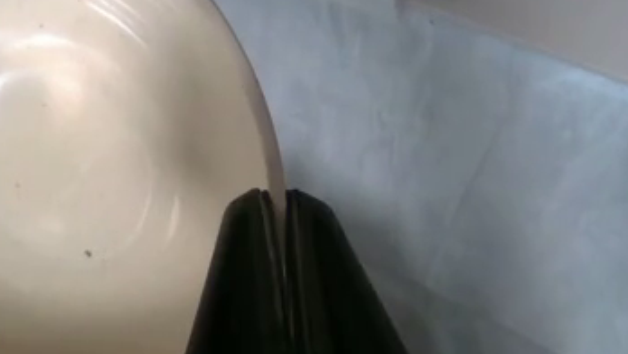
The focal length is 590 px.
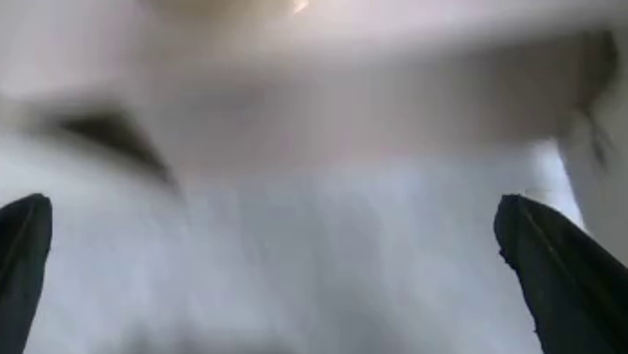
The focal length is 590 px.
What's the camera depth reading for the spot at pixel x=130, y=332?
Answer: ~0.740 m
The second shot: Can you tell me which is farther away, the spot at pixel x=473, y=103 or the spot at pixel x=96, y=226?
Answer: The spot at pixel x=96, y=226
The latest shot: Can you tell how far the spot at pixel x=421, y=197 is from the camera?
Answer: ~0.710 m
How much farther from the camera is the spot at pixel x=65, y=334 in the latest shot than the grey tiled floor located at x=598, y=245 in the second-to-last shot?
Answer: 0.134 m
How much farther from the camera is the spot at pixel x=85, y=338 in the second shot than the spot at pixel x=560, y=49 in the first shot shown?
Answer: 0.214 m
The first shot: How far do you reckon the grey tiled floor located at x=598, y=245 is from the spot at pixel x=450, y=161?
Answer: ~0.164 m
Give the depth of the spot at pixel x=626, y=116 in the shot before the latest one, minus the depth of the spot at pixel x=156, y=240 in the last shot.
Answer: -0.129 m
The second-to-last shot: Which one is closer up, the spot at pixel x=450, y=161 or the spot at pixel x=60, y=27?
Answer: The spot at pixel x=60, y=27
